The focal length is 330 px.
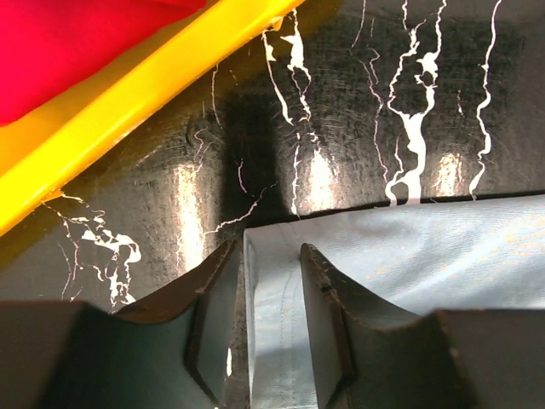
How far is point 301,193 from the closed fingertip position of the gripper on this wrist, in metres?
0.039

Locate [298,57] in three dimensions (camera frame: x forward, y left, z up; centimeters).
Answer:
(15.5, -1.2, 7.0)

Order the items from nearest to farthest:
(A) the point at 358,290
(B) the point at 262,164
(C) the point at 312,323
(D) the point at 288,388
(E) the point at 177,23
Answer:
(A) the point at 358,290 → (C) the point at 312,323 → (E) the point at 177,23 → (B) the point at 262,164 → (D) the point at 288,388

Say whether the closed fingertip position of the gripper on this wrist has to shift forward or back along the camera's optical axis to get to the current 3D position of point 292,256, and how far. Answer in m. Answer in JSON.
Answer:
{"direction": "forward", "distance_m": 0.026}

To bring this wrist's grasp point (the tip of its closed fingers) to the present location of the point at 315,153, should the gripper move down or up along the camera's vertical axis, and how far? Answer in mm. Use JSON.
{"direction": "up", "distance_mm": 46}

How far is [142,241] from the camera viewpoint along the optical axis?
0.174 meters

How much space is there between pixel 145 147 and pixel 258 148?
0.055 meters

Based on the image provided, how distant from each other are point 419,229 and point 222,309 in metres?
0.120

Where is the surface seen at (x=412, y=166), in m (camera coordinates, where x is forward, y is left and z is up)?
(0.172, -0.072, 0.021)

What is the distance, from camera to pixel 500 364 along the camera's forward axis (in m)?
0.030

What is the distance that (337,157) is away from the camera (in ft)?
0.553

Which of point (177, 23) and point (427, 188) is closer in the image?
point (177, 23)

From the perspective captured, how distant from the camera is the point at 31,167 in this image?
0.327 feet

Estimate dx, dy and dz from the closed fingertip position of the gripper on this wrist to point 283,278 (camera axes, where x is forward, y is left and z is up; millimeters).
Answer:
(30, -7, -19)

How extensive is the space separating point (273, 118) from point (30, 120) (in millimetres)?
114

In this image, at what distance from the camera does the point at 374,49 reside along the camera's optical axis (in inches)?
6.13

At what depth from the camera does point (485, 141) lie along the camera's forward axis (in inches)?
6.73

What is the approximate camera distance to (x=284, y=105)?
160mm

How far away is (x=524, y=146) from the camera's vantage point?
173 millimetres

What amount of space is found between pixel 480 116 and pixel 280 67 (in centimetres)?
10.5

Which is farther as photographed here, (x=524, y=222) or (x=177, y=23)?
(x=524, y=222)

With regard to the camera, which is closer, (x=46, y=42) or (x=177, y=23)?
(x=46, y=42)

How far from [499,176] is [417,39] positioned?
85 millimetres

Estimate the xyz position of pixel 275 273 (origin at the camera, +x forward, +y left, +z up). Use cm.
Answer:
(17.8, -0.1, -3.6)

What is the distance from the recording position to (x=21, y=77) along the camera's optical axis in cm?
10.3

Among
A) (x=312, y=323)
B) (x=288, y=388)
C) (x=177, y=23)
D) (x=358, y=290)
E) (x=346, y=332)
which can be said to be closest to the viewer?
(x=346, y=332)

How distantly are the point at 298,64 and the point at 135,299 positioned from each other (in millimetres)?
150
